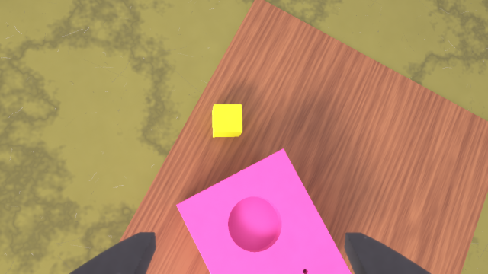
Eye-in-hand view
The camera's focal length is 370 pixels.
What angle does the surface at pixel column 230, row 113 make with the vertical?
~90 degrees
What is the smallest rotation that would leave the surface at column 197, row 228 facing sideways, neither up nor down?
~90 degrees
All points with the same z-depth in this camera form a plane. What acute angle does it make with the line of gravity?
~77 degrees
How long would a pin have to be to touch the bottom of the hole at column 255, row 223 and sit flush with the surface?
~1.3 cm
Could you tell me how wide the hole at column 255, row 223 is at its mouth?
~4.8 cm
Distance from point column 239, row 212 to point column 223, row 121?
~10.1 cm
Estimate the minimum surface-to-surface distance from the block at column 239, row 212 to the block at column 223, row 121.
~3.7 cm
